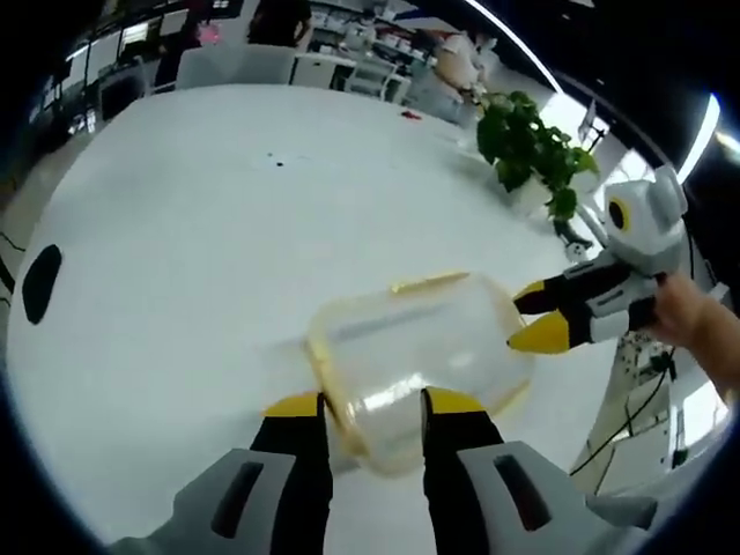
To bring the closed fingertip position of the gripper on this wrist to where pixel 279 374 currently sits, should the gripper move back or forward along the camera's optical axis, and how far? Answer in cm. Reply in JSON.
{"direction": "forward", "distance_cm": 4.3}

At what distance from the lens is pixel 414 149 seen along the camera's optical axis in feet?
1.763

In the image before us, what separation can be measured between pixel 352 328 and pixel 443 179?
40.8cm

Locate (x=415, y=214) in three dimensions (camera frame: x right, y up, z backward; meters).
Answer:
(0.059, 0.095, -0.357)

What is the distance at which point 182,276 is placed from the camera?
6.85 inches

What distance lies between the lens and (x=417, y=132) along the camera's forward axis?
0.658 metres

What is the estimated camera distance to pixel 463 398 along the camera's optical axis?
0.092 metres

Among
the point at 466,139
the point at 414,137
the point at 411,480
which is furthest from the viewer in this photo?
the point at 466,139

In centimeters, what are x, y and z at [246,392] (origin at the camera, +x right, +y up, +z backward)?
(-9.5, -8.5, -14.9)

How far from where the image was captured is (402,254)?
293 millimetres

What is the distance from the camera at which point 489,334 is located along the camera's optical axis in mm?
271

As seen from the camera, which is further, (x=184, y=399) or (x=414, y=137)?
(x=414, y=137)

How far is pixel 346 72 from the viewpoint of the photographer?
6.478 feet

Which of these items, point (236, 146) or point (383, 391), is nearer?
point (383, 391)

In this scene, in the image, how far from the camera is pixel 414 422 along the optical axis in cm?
18.1

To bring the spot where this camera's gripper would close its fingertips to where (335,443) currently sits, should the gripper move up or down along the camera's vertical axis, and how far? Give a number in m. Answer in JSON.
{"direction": "down", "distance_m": 0.072}

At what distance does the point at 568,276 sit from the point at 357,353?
0.207 m

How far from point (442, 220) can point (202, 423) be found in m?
0.397

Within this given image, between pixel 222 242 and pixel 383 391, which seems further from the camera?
pixel 222 242

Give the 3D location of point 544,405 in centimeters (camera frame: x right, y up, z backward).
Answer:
(22.3, -16.9, -23.7)

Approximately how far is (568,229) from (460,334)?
69.1cm

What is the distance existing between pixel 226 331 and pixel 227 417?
7.0 centimetres

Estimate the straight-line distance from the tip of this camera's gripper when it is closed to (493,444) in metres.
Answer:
0.077

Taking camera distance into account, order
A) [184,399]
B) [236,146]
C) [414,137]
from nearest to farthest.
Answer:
[184,399] → [236,146] → [414,137]

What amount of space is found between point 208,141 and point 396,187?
339 mm

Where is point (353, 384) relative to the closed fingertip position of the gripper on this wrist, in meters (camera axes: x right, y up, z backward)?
(-0.016, -0.035, -0.059)

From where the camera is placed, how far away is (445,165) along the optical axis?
550 millimetres
